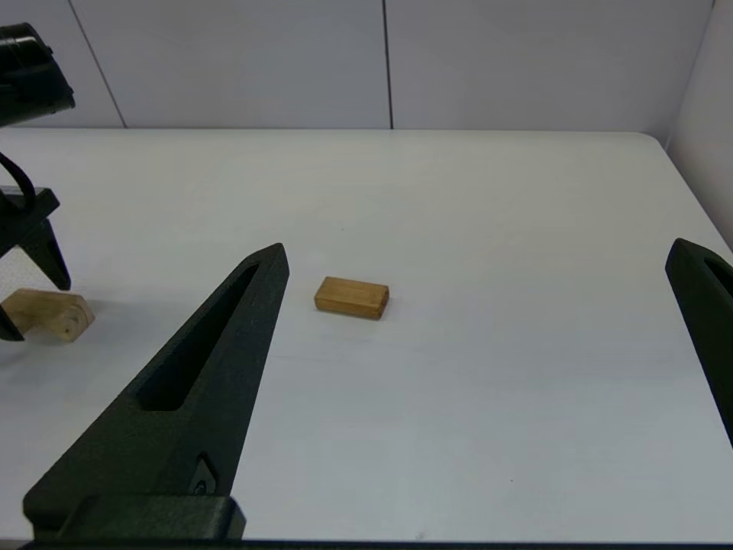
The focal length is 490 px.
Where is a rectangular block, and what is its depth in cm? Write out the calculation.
Position in the image: (346, 296)
Endpoints: (317, 291), (386, 303)
Apparent span = sqrt((386 - 317)**2 + (303 - 291)**2) = 70 px
Actual span ~ 6.1 cm
Distance = focal length * actual span / apparent span = 490 * 6.1 / 70 = 42.7 cm
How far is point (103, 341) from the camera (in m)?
0.396
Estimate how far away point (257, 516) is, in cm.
28.4
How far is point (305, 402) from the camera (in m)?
0.347
